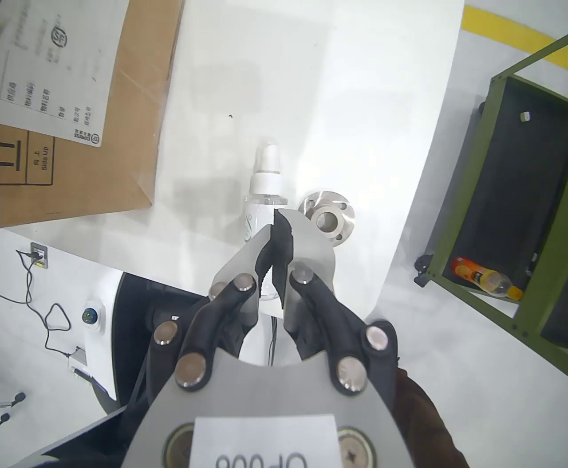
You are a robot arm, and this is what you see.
Determine whether the spray bottle at column 261, row 195 is located at a distance greater than 10 cm from the camera.
yes
Straight-line distance, pixel column 183, row 37 to the spray bottle at column 261, row 195?
18.2 cm
For this image, determine the depth of the desk at column 355, row 87.
18.8 cm
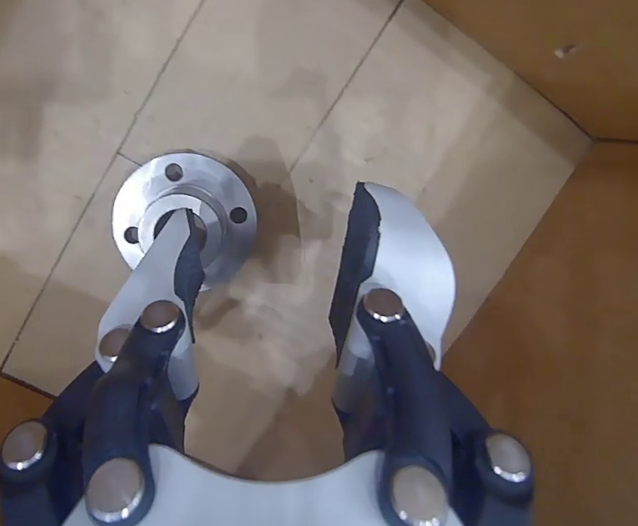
Determine whether the round metal flange at column 148, row 195 is located at a distance greater than 30 cm from the camera.
no
Straight-line distance, the box floor at column 8, row 43 to the round metal flange at column 148, row 195?
7.1 cm
For this image, determine the depth of pixel column 47, row 17.
11.8 cm
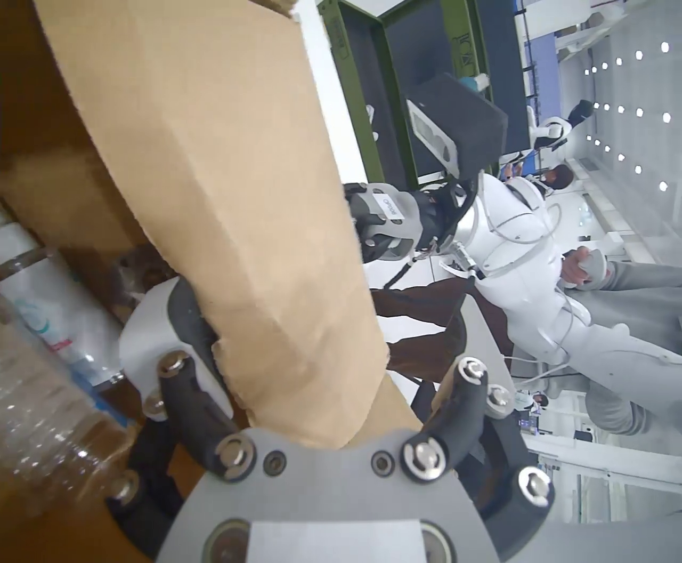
Determine whether pixel column 203, row 445 is located at a distance greater than 3 cm from the camera.
yes
Straight-line distance, pixel column 176, row 528 to pixel column 478, row 258?
31.0 cm
For this image, determine the depth of pixel column 460, row 148.
15.0 cm
